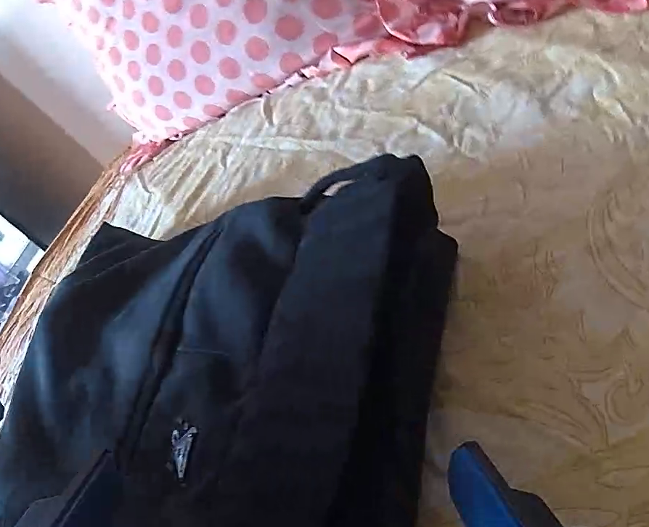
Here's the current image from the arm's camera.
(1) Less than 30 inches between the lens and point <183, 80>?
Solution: Yes.
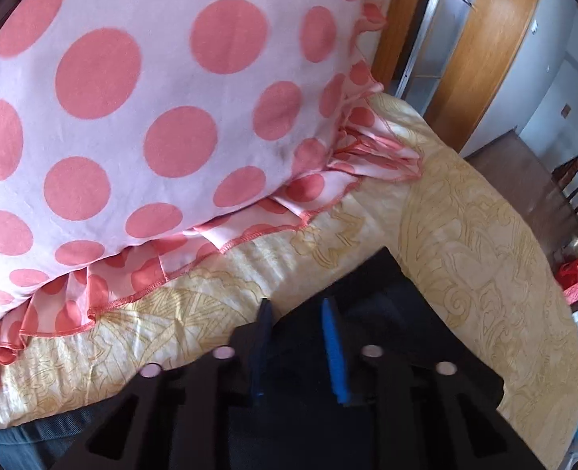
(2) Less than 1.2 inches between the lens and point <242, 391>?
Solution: No.
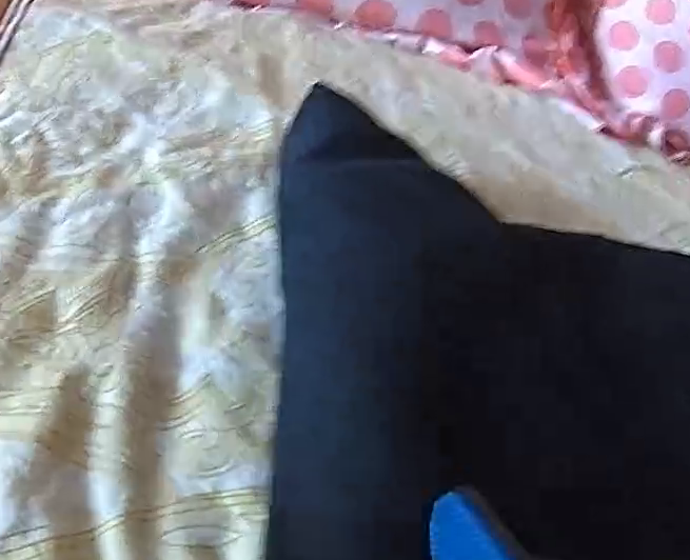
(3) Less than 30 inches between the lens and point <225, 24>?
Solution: Yes.
